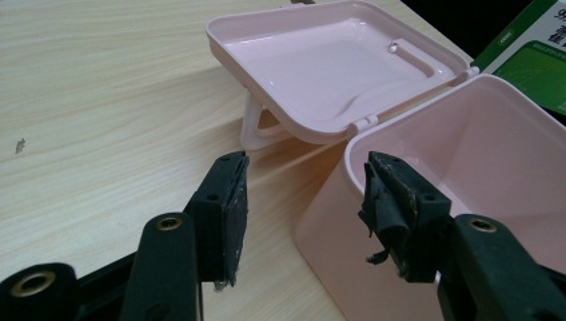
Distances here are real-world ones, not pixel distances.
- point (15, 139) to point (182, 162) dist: 14.0 centimetres
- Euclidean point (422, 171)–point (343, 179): 22.5 centimetres
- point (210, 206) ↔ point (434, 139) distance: 31.5 centimetres
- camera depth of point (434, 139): 32.2 centimetres
